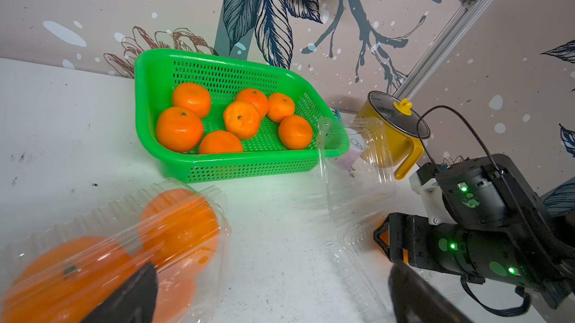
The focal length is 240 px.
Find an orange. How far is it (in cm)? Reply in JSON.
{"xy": [192, 98], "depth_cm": 44.3}
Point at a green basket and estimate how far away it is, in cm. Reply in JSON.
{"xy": [166, 68], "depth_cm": 45.5}
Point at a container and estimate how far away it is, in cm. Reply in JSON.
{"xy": [362, 188], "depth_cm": 53.6}
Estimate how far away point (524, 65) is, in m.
0.548
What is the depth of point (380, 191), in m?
0.555
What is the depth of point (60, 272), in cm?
15.5
